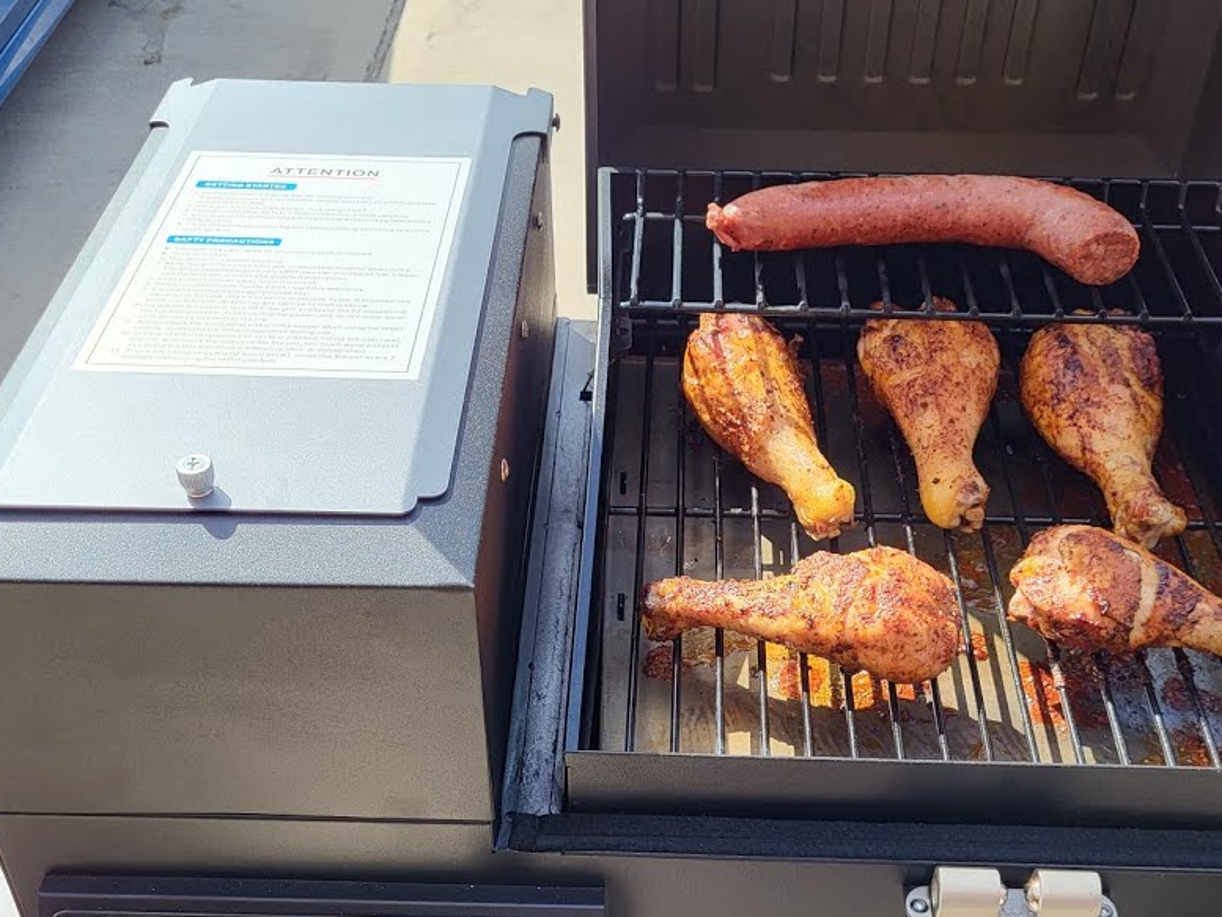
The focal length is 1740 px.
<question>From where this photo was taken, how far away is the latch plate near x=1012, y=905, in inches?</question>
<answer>23.8 inches.</answer>
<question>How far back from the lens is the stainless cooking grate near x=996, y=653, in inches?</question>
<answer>27.7 inches.</answer>
